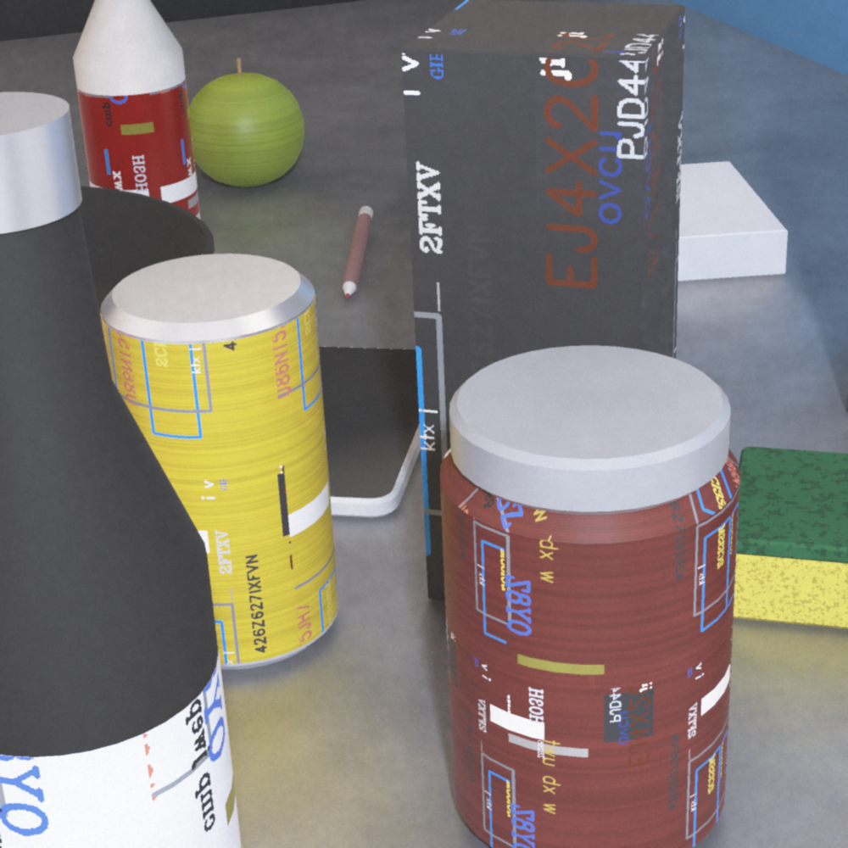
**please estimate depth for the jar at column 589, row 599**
402mm.

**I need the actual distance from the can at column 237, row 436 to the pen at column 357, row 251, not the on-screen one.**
379mm.

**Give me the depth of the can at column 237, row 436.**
502mm.

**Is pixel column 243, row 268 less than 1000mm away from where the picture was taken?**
Yes.

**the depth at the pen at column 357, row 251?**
869mm.

